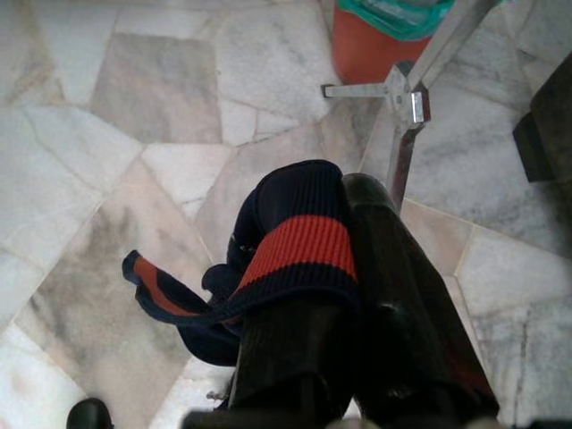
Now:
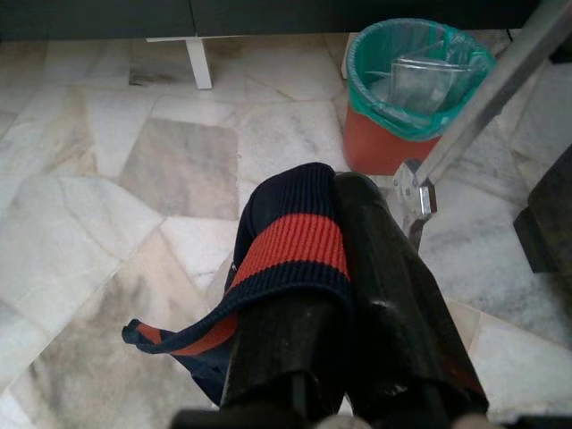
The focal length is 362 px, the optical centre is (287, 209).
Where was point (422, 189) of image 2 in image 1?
[414, 94]
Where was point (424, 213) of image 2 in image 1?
[416, 122]
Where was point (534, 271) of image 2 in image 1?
[529, 180]
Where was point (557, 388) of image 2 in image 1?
[541, 290]
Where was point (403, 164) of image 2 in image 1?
[394, 68]
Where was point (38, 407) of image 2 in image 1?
[45, 335]
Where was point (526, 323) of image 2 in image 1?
[517, 232]
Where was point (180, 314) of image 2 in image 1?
[170, 243]
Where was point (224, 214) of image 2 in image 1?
[207, 138]
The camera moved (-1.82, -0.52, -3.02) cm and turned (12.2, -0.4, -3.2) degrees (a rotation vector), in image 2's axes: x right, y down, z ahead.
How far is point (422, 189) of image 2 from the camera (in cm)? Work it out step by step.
Same point in image 1: (414, 94)
Lens distortion: small
Without the rotation = (414, 94) rotated by (-12.2, 0.4, 3.2) degrees = (415, 181)
Parallax in y = 181 - 189 = -8 px, too small to triangulate
Depth ~ 44.8 cm
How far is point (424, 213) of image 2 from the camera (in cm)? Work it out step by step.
Same point in image 1: (416, 122)
Lens distortion: small
Without the rotation = (416, 122) rotated by (-12.2, 0.4, 3.2) degrees = (418, 208)
Parallax in x = 418 - 424 = -6 px, too small to triangulate
Depth ~ 45.6 cm
